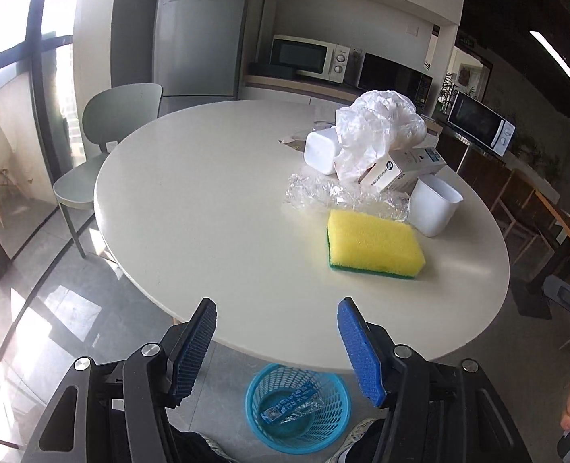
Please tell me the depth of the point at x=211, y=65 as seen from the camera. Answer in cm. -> 104.4 centimetres
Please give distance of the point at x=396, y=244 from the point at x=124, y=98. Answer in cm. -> 116.8 centimetres
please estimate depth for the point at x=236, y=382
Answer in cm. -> 72.9 centimetres
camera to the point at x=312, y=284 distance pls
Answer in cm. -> 19.6 centimetres
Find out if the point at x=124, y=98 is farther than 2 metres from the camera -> Nope
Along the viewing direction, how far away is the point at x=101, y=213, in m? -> 0.217 metres
